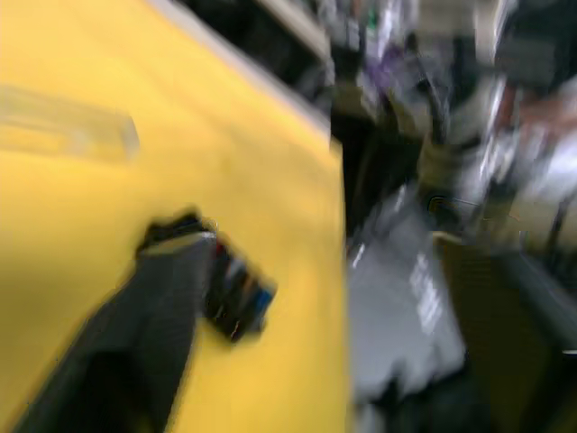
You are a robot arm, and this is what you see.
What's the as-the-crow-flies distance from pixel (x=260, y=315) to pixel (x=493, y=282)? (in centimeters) The distance is about 18 cm.
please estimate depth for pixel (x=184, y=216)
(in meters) The camera is 0.26 m from pixel (x=184, y=216).
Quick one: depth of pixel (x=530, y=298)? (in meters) About 0.06 m from the camera.
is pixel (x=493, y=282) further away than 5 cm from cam yep
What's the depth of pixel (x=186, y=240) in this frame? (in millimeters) I'd say 92 mm.
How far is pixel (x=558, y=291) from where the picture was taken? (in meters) Approximately 0.06 m.
